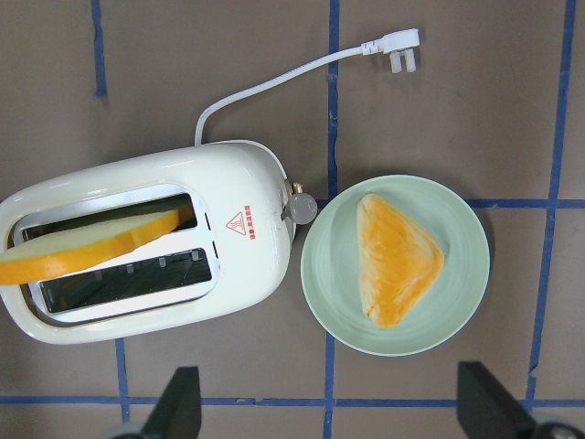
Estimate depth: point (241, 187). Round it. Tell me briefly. That's 0.29 m.
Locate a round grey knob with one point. (300, 208)
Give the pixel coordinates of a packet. This image doesn't seem to have a packet in it.
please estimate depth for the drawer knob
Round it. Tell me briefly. The camera can't see the drawer knob from here.
